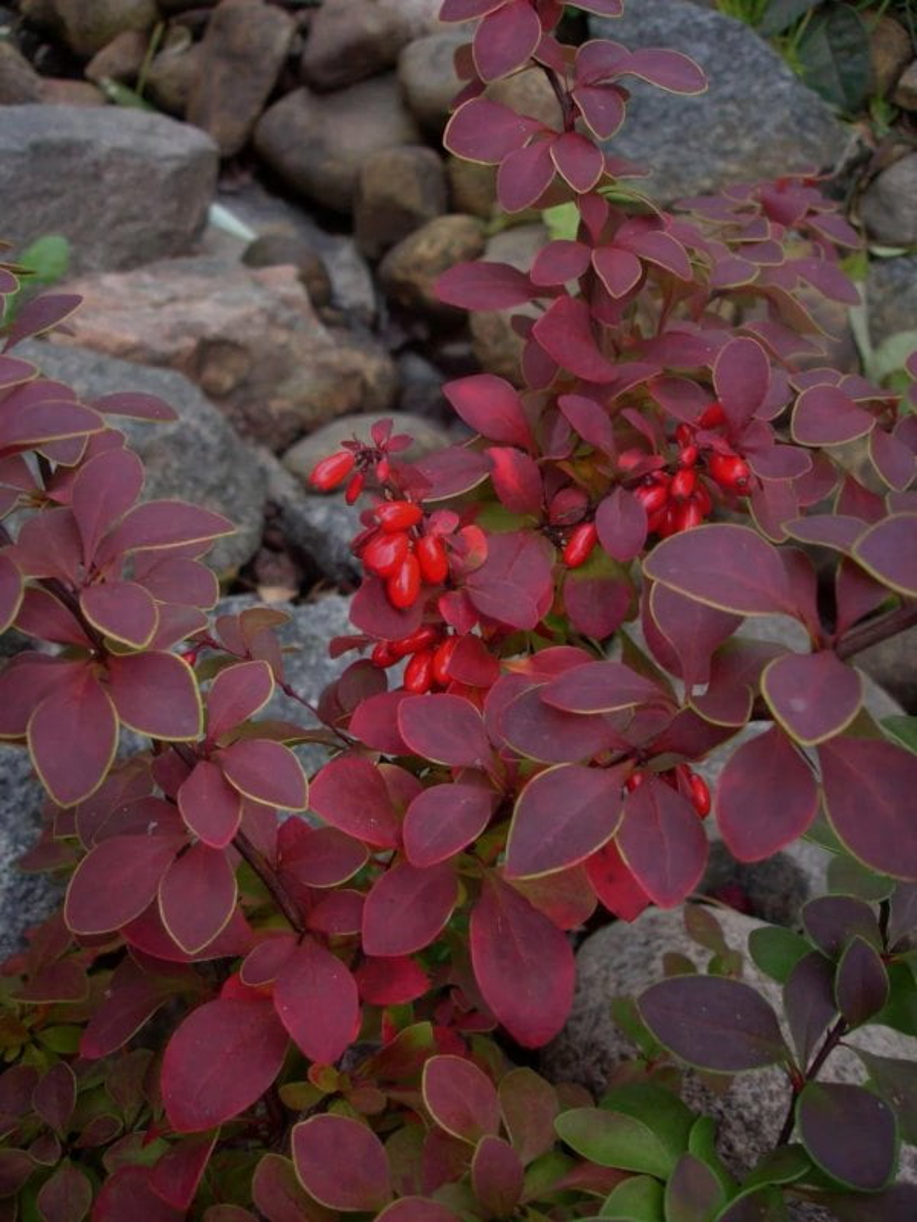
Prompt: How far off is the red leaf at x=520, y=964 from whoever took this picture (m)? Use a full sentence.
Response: The distance between the lens and the red leaf at x=520, y=964 is 0.358 metres.

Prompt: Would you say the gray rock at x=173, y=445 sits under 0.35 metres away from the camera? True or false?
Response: False.

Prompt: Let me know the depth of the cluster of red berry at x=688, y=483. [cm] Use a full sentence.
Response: Seen from the camera, the cluster of red berry at x=688, y=483 lies at a depth of 40.3 centimetres.

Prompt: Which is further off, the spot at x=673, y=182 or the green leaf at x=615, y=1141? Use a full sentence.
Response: Between the green leaf at x=615, y=1141 and the spot at x=673, y=182, the one that lies farther from the camera is the spot at x=673, y=182.

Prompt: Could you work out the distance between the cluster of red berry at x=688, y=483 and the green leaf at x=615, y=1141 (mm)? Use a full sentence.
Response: Taking depth into account, the cluster of red berry at x=688, y=483 and the green leaf at x=615, y=1141 are 152 millimetres apart.

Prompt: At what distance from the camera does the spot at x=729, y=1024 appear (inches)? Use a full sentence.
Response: Relative to the camera, the spot at x=729, y=1024 sits at a depth of 14.5 inches.

